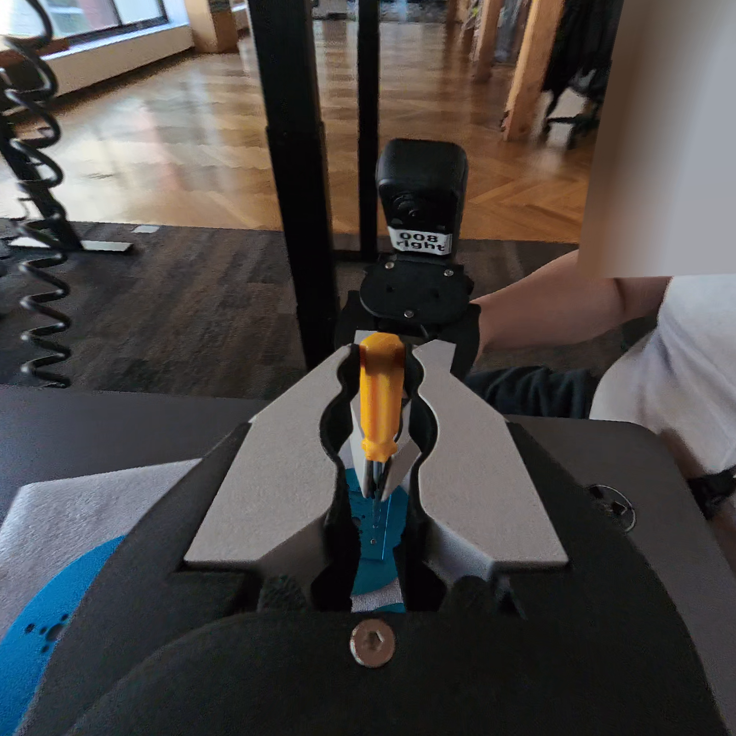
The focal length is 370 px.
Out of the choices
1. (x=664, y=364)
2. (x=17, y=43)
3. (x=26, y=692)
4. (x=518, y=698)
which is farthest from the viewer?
(x=17, y=43)

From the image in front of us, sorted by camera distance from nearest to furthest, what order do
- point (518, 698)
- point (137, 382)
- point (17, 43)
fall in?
point (518, 698), point (17, 43), point (137, 382)

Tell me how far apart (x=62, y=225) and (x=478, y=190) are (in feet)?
7.27

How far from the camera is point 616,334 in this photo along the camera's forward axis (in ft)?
4.63

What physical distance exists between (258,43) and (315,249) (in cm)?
25.5

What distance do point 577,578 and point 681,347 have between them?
321 mm

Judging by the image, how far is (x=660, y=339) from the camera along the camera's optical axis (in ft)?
1.05

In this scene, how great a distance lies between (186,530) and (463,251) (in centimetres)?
196.6

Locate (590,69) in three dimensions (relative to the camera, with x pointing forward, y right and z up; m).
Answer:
(2.705, 1.616, 2.150)

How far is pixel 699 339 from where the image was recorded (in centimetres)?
27.0

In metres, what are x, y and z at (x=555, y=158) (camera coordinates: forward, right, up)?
(2.801, 1.421, 1.574)

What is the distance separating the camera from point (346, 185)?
2.45 m

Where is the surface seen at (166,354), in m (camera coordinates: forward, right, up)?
(1.375, -0.721, 0.043)

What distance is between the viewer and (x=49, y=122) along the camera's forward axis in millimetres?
423

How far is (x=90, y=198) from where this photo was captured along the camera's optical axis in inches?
91.11

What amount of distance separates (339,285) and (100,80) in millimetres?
4514

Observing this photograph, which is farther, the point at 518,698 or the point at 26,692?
the point at 26,692

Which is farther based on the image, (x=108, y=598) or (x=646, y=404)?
(x=646, y=404)

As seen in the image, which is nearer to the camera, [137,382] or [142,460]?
[142,460]

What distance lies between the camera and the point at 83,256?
6.084 ft

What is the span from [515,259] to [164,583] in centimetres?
198.9

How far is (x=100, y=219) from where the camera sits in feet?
6.98

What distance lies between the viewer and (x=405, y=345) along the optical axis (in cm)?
13.7
